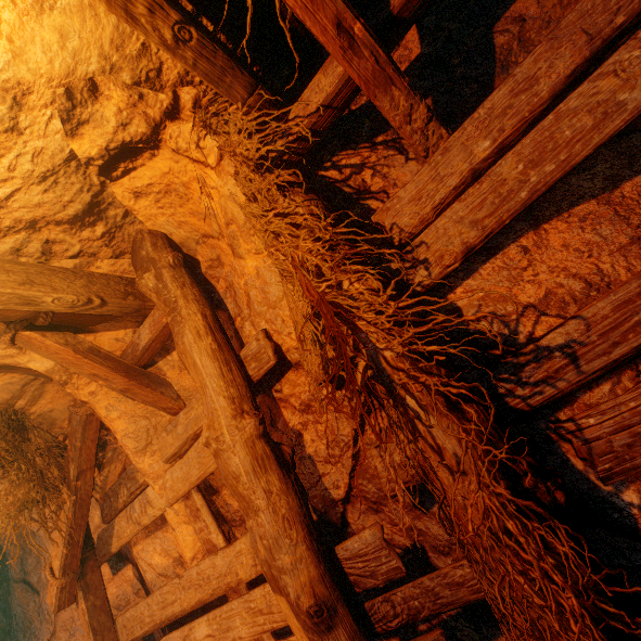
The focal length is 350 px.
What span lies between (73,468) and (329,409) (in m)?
2.32

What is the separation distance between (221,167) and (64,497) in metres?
3.03

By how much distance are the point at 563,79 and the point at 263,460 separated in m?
2.26

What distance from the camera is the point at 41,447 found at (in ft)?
9.54

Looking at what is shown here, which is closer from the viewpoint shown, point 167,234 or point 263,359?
point 263,359

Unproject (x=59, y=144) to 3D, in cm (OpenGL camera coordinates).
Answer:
(-144, 97, -191)

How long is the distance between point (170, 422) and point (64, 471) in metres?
1.08

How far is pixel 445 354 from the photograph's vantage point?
4.79 ft

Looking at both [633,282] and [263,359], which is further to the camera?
[263,359]

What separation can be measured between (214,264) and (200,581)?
2.31 metres

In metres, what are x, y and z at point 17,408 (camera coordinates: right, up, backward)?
(-2.65, -0.77, -3.01)

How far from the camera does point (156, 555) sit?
10.1 feet

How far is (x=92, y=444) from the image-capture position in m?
2.94

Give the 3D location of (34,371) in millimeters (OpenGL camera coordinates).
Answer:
(-2436, -434, -2929)

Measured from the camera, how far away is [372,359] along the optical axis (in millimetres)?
1454

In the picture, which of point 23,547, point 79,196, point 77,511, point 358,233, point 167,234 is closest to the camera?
point 358,233

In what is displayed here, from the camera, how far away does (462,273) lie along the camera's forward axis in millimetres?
1752

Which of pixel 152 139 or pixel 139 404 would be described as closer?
pixel 152 139

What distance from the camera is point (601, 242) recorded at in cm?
149

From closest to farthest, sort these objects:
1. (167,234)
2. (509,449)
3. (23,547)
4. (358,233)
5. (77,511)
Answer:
(509,449) < (358,233) < (167,234) < (77,511) < (23,547)

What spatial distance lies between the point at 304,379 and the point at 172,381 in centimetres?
131

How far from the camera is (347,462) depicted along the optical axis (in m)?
2.15

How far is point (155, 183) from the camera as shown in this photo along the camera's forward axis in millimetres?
2330
